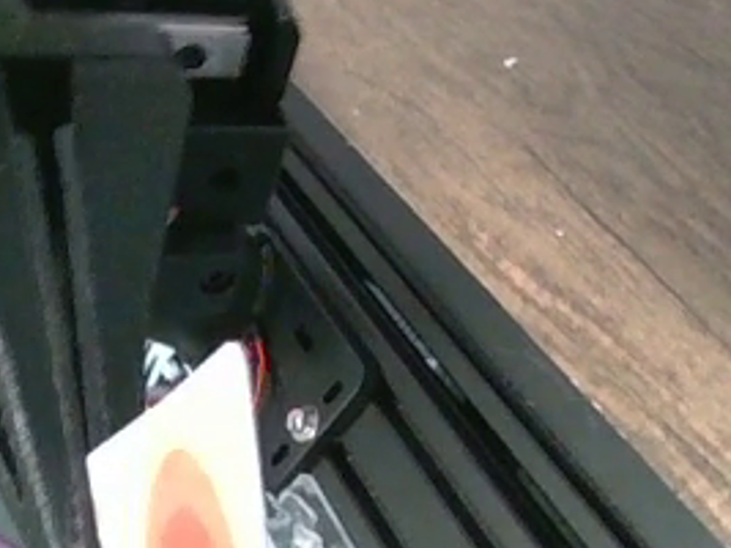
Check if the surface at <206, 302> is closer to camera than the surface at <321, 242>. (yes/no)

Yes.

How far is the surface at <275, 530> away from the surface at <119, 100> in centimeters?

Approx. 29.3 cm.

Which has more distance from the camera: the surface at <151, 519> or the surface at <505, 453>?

The surface at <505, 453>.

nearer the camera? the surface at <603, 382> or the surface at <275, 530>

The surface at <603, 382>.

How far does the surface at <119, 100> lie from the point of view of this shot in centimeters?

Approx. 16.7 cm.

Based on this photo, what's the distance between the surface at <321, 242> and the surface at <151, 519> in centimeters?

Approx. 37.1 cm.

